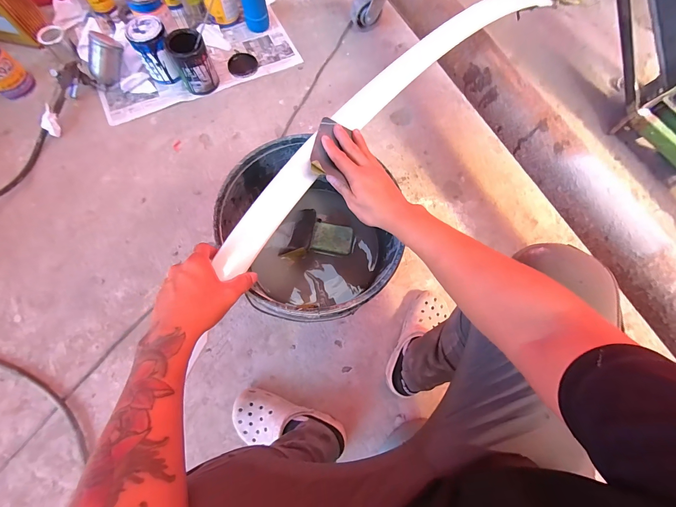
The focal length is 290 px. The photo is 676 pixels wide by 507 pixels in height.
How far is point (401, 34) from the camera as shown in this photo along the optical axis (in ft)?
3.280

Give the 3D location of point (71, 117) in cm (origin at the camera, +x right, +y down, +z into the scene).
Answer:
(-79.5, -40.6, 87.6)

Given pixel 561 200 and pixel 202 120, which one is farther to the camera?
pixel 202 120

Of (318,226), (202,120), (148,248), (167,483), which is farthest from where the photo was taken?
(202,120)

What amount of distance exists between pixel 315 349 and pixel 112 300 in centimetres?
51.5

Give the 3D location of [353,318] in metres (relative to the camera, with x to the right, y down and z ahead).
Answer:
(0.038, 0.164, 0.735)

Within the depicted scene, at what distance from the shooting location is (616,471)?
0.604 feet

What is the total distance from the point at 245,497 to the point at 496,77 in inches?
34.02

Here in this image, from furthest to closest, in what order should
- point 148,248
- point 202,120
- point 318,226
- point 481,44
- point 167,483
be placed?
point 202,120 → point 148,248 → point 481,44 → point 318,226 → point 167,483

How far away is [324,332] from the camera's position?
720 millimetres

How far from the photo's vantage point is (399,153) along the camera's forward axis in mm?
886

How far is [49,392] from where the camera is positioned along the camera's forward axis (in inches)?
25.14

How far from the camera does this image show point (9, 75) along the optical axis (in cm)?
83.9

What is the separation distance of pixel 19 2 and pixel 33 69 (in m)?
0.202

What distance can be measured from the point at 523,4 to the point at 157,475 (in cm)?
105.6

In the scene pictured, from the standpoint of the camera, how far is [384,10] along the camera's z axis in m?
1.019

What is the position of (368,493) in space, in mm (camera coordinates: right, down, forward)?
(33, 265, 323)

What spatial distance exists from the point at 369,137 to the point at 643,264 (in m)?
0.692

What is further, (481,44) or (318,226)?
(481,44)

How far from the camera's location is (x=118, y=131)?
87.7cm

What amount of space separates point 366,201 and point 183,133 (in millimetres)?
740

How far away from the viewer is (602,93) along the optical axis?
38.22 inches

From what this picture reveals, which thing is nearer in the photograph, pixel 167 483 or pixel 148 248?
pixel 167 483
